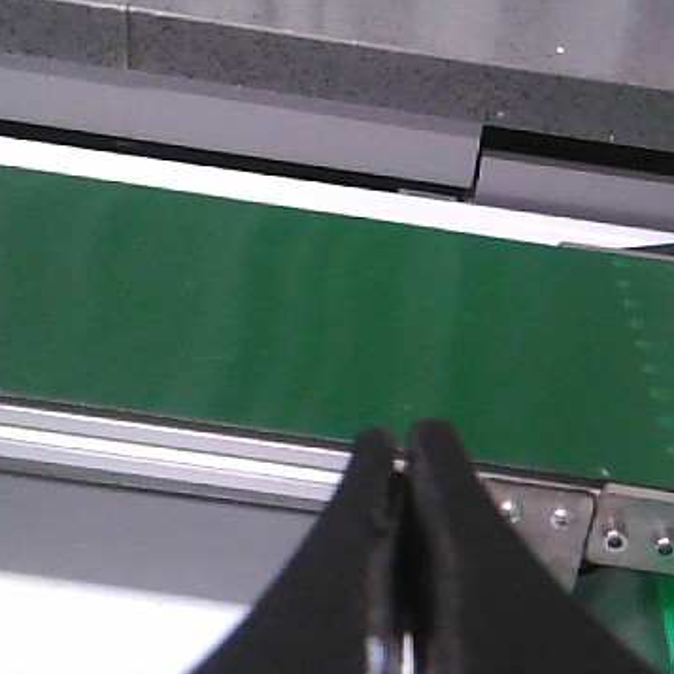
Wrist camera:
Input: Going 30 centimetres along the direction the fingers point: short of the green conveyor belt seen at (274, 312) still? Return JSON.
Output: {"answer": false}
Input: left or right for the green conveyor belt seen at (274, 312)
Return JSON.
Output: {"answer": "left"}
